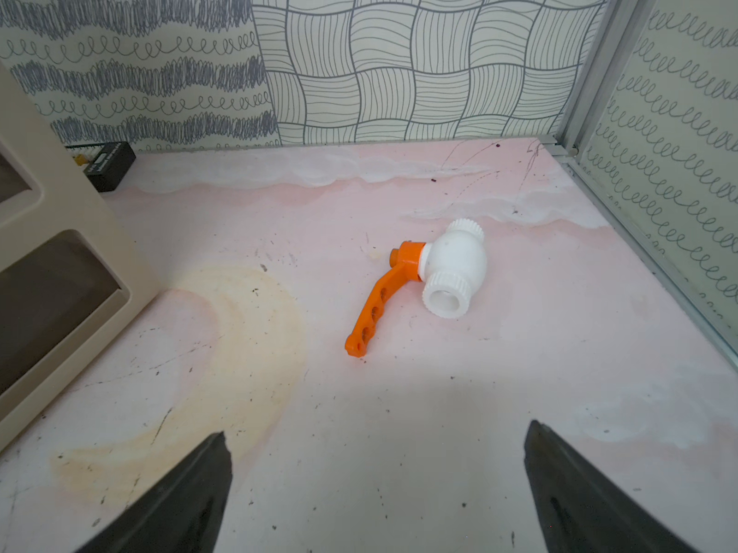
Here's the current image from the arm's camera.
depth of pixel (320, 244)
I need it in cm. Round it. 27
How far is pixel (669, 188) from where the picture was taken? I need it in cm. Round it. 31
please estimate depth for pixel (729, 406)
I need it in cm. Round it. 17
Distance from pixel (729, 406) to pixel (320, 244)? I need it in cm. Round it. 28
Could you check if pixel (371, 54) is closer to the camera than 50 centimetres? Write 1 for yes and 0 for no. 1
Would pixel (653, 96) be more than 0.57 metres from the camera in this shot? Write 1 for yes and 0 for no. 0
